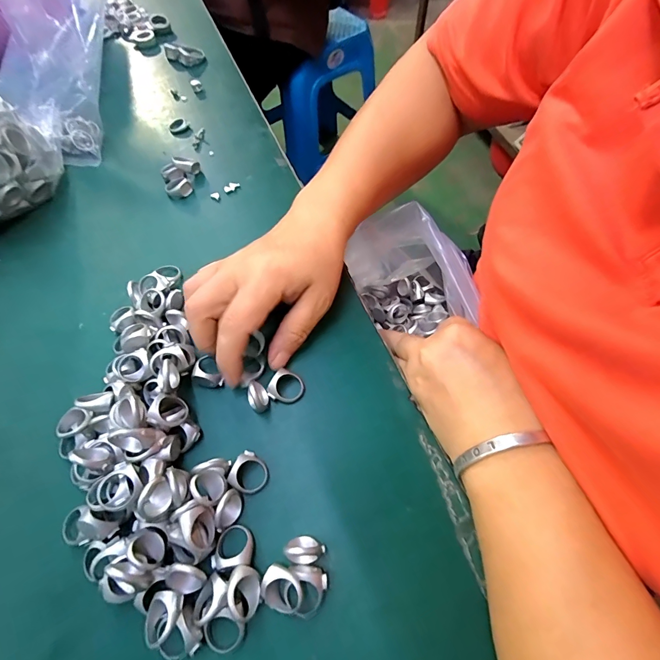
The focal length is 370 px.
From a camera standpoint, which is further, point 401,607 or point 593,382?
point 401,607

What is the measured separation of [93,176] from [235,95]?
18.2 cm

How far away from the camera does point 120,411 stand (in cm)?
21.8

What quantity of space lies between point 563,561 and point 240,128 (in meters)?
0.44

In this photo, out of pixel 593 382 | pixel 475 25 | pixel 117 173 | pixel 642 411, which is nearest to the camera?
pixel 642 411

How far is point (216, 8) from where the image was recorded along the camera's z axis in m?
0.79

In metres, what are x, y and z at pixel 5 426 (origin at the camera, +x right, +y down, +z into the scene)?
(-0.223, 0.066, 0.252)

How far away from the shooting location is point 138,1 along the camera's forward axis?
52.9 cm

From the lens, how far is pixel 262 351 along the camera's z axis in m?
0.26

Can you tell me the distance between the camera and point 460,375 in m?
0.21

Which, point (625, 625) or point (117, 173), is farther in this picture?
point (117, 173)

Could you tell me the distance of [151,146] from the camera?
15.11 inches

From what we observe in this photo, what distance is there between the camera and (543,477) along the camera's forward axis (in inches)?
6.73

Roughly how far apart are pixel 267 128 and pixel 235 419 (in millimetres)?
308

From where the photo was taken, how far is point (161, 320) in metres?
0.27

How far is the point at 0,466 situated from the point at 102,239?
0.19 meters

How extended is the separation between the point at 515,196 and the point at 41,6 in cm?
51.5

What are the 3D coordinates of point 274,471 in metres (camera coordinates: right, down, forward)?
(-0.035, 0.088, 0.227)

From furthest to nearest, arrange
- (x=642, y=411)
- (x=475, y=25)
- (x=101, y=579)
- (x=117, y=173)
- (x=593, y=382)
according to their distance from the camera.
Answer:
(x=117, y=173), (x=475, y=25), (x=101, y=579), (x=593, y=382), (x=642, y=411)

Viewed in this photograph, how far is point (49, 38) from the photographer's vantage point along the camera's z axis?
0.41 metres

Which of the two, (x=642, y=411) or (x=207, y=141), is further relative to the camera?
(x=207, y=141)

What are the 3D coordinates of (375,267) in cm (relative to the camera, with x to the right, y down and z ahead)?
(4.7, -6.4, 37.5)

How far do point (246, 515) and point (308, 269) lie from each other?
0.15 meters
